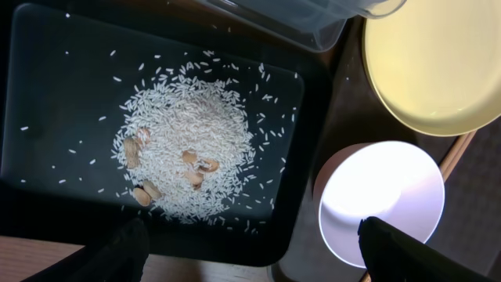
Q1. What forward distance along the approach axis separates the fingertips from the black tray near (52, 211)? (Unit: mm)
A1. 108

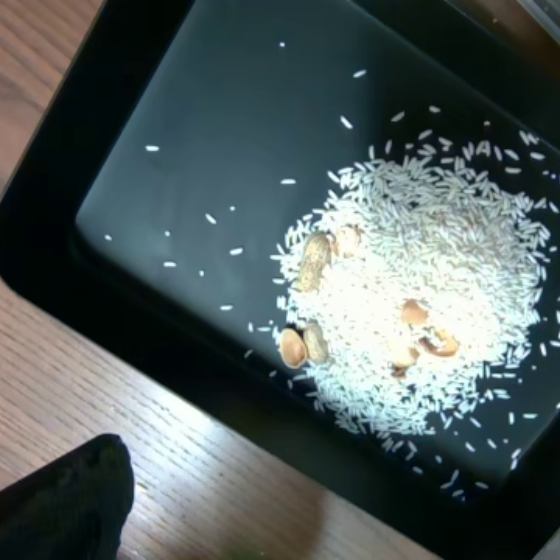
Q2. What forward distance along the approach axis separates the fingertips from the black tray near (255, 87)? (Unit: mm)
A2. 168

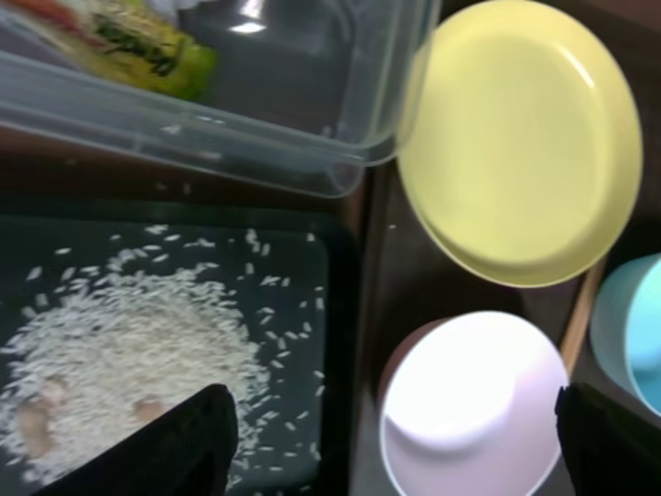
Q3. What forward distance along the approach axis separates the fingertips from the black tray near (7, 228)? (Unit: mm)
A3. 127

